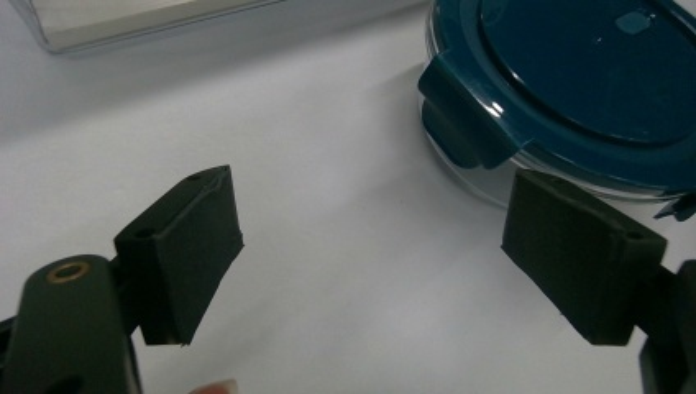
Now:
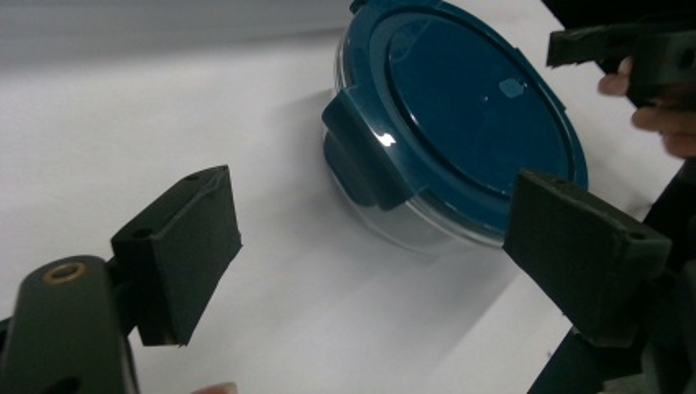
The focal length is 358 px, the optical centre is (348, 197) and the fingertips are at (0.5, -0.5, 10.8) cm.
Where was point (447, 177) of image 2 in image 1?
[557, 129]
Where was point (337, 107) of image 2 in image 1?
[431, 74]
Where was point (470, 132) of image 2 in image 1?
[581, 79]
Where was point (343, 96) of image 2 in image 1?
[437, 61]
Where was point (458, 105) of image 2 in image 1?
[566, 53]
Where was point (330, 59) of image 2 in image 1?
[421, 32]
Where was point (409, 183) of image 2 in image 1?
[513, 137]
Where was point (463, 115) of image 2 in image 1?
[572, 63]
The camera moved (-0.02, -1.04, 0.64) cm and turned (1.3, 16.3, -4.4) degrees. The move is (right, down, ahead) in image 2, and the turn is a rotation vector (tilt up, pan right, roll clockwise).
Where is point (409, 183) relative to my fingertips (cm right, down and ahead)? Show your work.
In image 1: (513, 137)
Lens distortion: small
With the camera's turn undone = (513, 137) rotated by (-1.3, -16.3, 4.4) degrees = (404, 158)
Shift in y = 158 − 183 = -25 px
Pixels from centre = 158 − 197 = -39 px
Depth = (focal length × move down − pixels from centre × move ahead) / shift = (358 × (-1.04) − (-39) × 0.64) / (-25) = (-372.32 − (-24.96)) / (-25) = -347.36 / (-25) = 13.9 cm
Right of the camera = (x − centre x) × depth / focal length = (409 − 348) × 13.9 / 358 = 2.4 cm
Down from the camera = (y − centre y) × depth / focal length = (183 − 197) × 13.9 / 358 = -0.5 cm
Offset = (right, down, depth) − fingertips = (2.4, -0.5, 13.9) − (0.5, -0.5, 10.8) = (1.9, 0.0, 3.1) cm
Between the fingers? no
